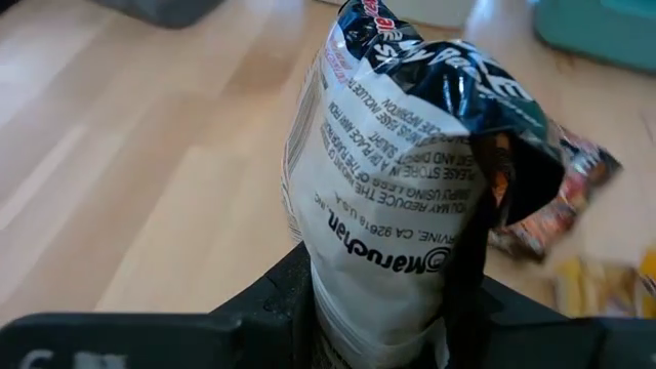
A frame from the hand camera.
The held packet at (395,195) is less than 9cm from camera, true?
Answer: yes
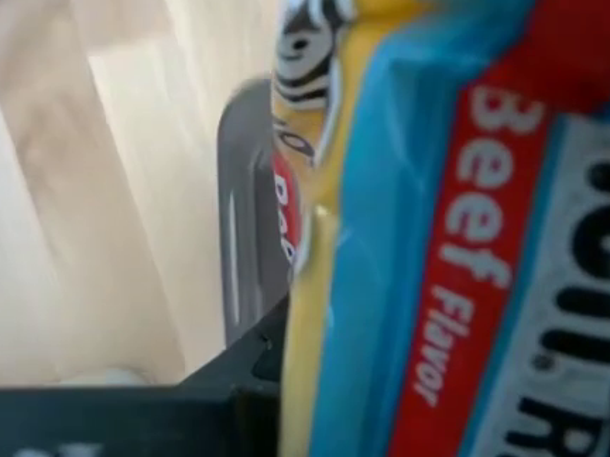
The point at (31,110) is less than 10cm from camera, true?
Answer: no
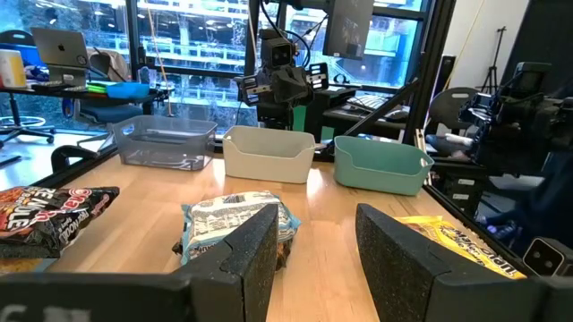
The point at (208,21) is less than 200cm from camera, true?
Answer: no
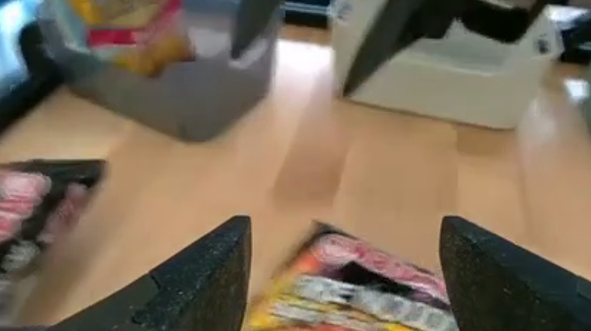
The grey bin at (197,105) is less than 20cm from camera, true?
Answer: no
